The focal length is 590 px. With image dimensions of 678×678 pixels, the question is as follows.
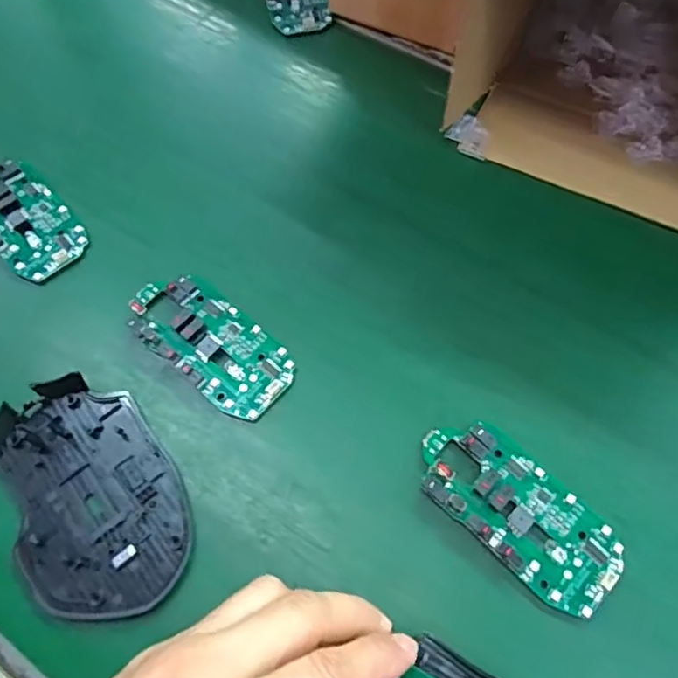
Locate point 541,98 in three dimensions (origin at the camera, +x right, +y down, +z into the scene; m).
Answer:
(0.129, -0.153, 0.363)

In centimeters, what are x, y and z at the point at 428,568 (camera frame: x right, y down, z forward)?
(4.0, 10.2, 26.2)

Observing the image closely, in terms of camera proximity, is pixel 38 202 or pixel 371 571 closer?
pixel 371 571

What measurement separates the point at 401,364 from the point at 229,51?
0.263 metres

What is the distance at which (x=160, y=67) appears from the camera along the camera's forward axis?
421mm

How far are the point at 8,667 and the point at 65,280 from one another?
0.621 ft

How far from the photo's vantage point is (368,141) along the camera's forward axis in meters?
0.376

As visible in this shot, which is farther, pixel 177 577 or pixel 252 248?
pixel 252 248

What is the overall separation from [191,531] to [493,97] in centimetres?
30.9

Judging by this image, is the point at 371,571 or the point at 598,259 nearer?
the point at 371,571

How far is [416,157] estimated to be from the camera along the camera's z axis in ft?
1.186

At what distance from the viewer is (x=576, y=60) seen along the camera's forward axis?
0.373 meters

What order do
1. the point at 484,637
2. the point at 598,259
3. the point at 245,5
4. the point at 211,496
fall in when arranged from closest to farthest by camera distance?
the point at 484,637, the point at 211,496, the point at 598,259, the point at 245,5

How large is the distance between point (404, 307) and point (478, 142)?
0.118m

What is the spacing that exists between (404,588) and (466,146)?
0.250 meters

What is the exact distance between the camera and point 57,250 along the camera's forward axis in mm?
343

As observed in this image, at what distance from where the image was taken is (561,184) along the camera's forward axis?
343 millimetres

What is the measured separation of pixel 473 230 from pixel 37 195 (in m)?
0.261

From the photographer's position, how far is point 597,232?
1.078 ft

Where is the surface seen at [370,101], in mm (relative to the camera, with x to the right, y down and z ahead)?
(21, -159, 386)

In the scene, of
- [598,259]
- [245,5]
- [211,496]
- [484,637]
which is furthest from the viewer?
[245,5]

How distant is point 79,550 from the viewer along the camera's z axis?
0.889 feet

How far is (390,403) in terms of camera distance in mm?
294
